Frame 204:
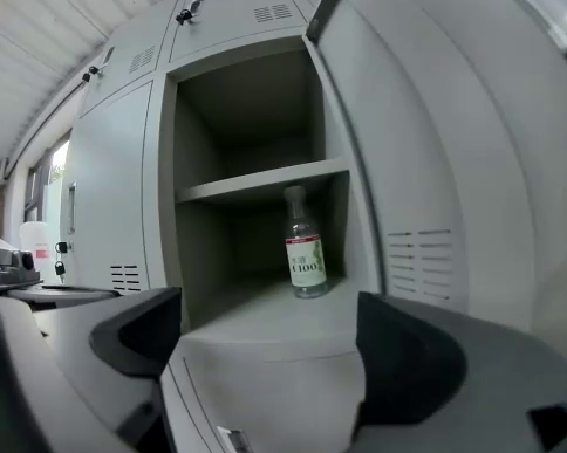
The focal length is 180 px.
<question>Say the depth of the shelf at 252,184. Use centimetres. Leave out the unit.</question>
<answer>24.4</answer>
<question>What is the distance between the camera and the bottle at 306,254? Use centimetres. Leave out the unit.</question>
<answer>30.4</answer>
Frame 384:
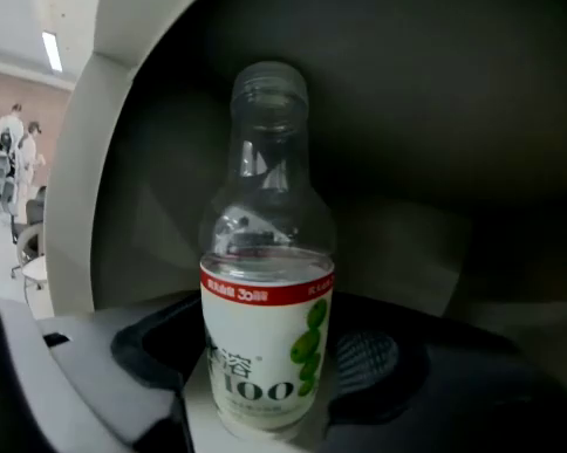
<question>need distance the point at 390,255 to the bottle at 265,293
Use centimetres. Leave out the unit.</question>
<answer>33.1</answer>
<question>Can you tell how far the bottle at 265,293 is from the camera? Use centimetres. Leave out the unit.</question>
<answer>5.8</answer>
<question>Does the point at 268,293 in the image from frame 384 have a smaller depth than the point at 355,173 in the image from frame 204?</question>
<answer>Yep.</answer>
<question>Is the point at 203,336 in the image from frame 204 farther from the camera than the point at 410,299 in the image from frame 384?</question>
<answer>Nope.</answer>
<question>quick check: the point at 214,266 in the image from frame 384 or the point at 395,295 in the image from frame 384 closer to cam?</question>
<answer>point at 214,266 in the image from frame 384</answer>
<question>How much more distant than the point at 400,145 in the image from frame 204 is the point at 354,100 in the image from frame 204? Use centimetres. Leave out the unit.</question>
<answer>3.4</answer>
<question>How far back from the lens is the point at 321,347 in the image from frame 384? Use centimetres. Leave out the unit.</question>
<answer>7.3</answer>
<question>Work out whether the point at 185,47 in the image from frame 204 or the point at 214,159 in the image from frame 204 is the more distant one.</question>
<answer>point at 214,159 in the image from frame 204</answer>
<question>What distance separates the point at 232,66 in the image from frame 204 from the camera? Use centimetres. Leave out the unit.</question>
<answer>23.6</answer>
